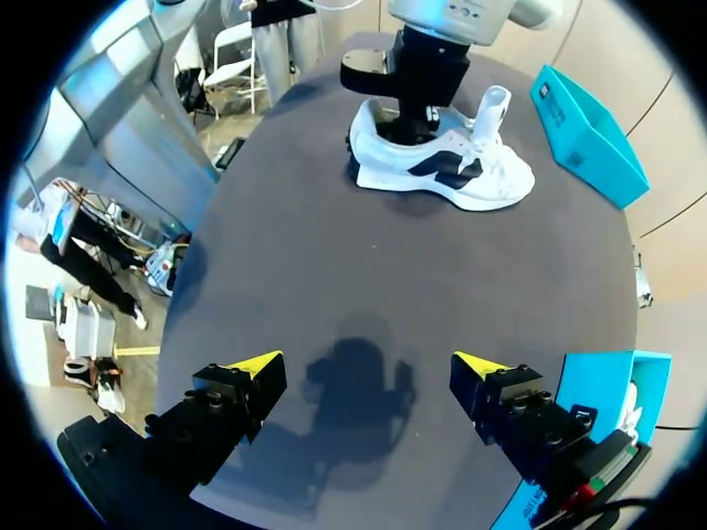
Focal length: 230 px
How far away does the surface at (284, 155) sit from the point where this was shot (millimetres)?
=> 345 mm
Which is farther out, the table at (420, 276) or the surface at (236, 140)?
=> The surface at (236, 140)
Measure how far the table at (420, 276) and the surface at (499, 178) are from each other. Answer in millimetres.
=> 182 mm
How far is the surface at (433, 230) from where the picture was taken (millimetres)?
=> 307 mm
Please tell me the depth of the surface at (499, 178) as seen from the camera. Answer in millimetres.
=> 269 mm
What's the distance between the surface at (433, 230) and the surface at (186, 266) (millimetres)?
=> 389 mm
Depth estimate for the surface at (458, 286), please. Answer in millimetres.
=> 287 mm
